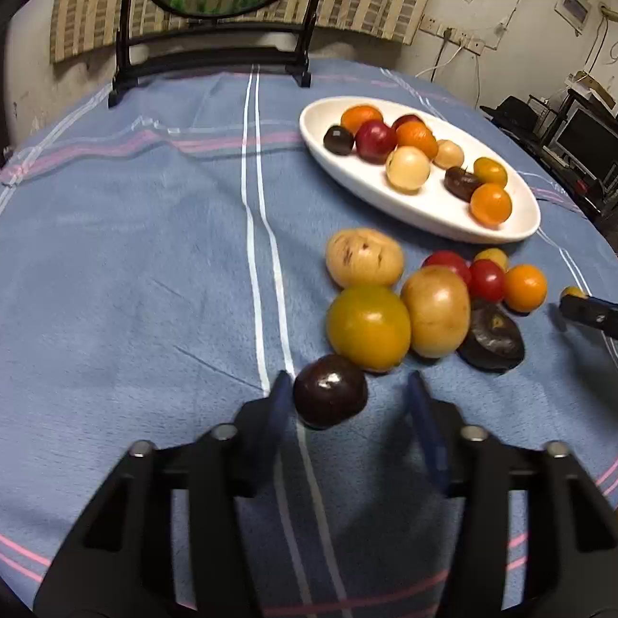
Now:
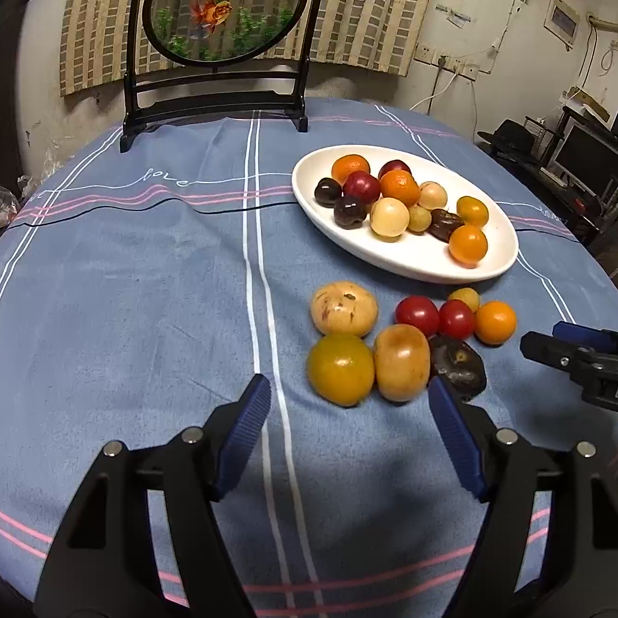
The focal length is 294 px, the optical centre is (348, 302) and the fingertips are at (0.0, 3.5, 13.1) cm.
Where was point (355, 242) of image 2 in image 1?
[374, 187]
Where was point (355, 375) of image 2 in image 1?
[392, 329]
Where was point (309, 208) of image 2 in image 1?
[319, 152]
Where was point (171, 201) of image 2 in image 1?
[161, 148]
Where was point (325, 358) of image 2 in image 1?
[351, 311]
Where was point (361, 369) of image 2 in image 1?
[398, 322]
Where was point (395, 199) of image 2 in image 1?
[415, 148]
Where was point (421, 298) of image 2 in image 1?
[449, 253]
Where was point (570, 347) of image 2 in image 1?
[603, 308]
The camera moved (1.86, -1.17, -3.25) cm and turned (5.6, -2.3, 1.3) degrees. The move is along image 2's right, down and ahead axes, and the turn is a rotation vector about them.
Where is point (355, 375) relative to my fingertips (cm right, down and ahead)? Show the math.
Same point in image 1: (392, 329)
Lens distortion: small
Without the rotation = (392, 329) rotated by (-5.6, 2.3, -1.3) degrees = (406, 357)
Parallax in x = 406 − 355 = 51 px
Pixels from centre = 406 − 348 = 58 px
Depth = (focal length × move right − pixels from centre × move ahead) / parallax = (294 × 1.86 − 58 × (-3.25)) / 51 = (546.84 − (-188.5)) / 51 = 735.34 / 51 = 14.4 cm
Right of the camera = (x − centre x) × depth / focal length = (355 − 348) × 14.4 / 294 = 0.3 cm
Down from the camera = (y − centre y) × depth / focal length = (375 − 302) × 14.4 / 294 = 3.6 cm
Offset = (right, down, depth) − fingertips = (0.3, 3.6, 14.4) − (0.0, 3.5, 13.1) = (0.3, 0.1, 1.3) cm
Is that point where the fingertips would close? maybe
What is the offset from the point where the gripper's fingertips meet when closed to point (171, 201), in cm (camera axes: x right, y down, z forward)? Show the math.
Same point in image 1: (161, 148)
Lens distortion: too large to triangulate
Estimated depth ≈ 24.4 cm
Right of the camera ≈ -17.7 cm
Down from the camera ≈ -10.1 cm
Offset = (right, down, depth) − fingertips = (-17.7, -10.1, 24.4) − (0.0, 3.5, 13.1) = (-17.7, -13.6, 11.3) cm
Is that point where the fingertips would close? no
